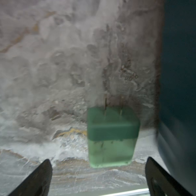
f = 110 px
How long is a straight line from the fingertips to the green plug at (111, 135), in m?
0.030

